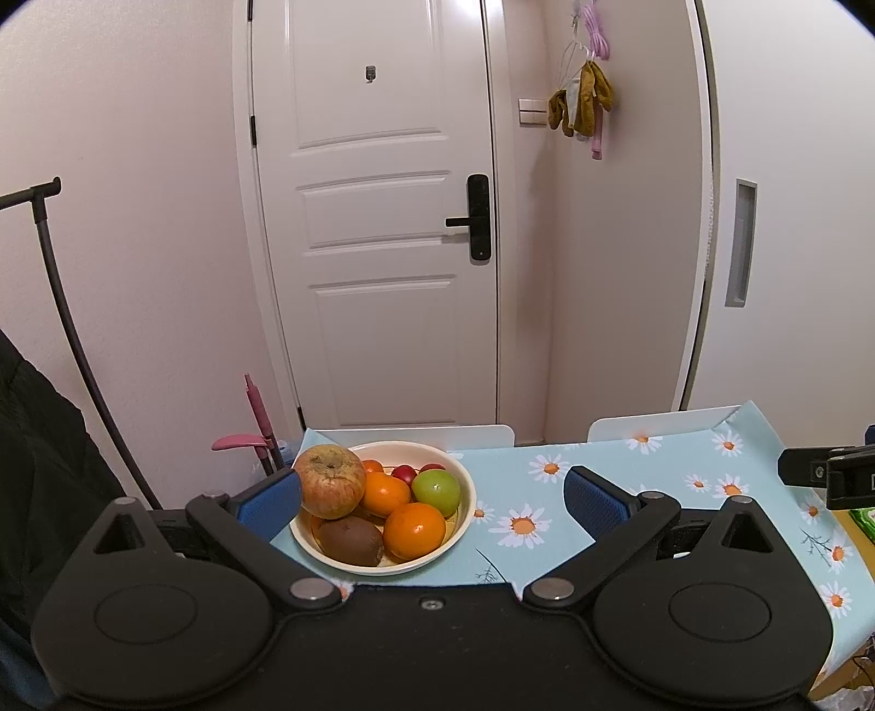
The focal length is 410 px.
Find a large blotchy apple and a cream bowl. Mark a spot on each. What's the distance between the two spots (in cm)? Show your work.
Large blotchy apple: pixel (332, 482), depth ≈ 34.4 cm
Cream bowl: pixel (462, 525), depth ≈ 37.3 cm
Gap across the image ≈ 12.7 cm
Depth gap = 37.3 - 34.4 = 2.9 cm
Distance = sqrt(gap across the image^2 + depth gap^2) = sqrt(12.7^2 + 2.9^2) = 13.0 cm
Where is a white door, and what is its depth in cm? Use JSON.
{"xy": [378, 219], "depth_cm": 121.6}
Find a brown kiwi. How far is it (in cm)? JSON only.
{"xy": [350, 542], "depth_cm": 35.1}
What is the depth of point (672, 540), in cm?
8.3
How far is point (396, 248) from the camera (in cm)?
125.6
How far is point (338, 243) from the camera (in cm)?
125.1
